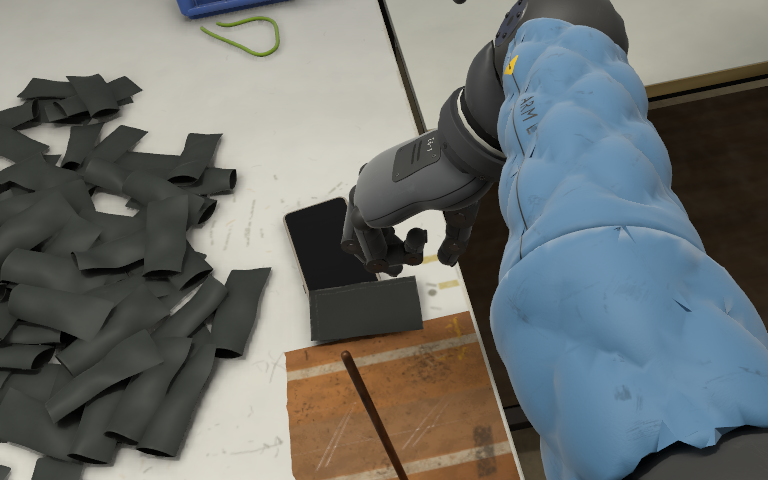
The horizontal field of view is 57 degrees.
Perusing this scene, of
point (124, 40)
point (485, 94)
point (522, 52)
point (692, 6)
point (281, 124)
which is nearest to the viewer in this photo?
point (522, 52)

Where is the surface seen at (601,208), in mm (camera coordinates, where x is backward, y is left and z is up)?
(-226, -70, 10)

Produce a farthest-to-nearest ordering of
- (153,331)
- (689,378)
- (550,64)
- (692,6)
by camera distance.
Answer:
(692,6), (153,331), (550,64), (689,378)

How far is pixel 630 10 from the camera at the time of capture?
0.989m

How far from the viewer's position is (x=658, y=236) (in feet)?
0.691

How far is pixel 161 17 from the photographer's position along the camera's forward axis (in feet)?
3.710

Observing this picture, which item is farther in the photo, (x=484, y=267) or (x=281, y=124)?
(x=484, y=267)

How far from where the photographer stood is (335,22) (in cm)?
106.0

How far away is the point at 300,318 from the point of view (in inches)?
28.02

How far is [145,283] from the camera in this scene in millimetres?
748

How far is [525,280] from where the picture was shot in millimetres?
219

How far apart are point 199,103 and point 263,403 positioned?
0.485 metres

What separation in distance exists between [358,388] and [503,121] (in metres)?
0.221

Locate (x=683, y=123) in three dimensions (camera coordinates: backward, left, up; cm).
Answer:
(-168.6, -71.9, 28.0)

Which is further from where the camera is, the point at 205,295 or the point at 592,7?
the point at 205,295

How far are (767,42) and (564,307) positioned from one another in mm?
873

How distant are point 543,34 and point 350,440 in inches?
15.98

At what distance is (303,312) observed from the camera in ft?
2.350

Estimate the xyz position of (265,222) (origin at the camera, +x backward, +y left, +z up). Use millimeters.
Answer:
(-805, 136, 20)

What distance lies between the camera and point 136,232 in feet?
2.584

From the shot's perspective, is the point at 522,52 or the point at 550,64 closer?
the point at 550,64

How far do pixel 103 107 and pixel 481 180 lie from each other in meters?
0.690

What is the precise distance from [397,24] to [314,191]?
0.349 meters
